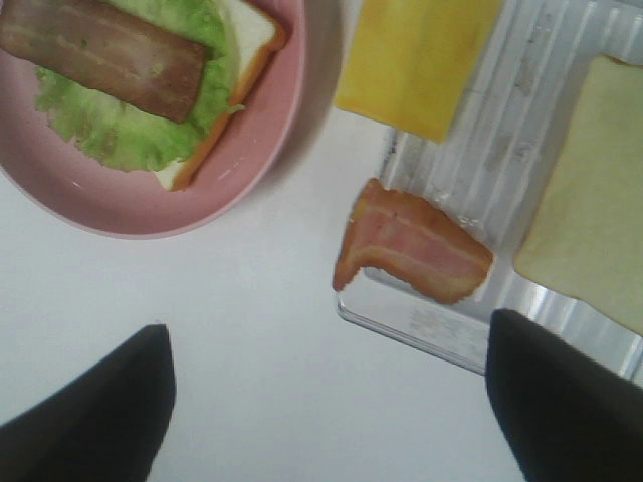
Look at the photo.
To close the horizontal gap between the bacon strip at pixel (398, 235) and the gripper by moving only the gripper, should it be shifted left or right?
Right
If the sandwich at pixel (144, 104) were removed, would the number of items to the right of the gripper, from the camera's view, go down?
No
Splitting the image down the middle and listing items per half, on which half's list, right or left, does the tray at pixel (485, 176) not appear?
Left
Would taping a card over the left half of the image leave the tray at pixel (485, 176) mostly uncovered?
Yes
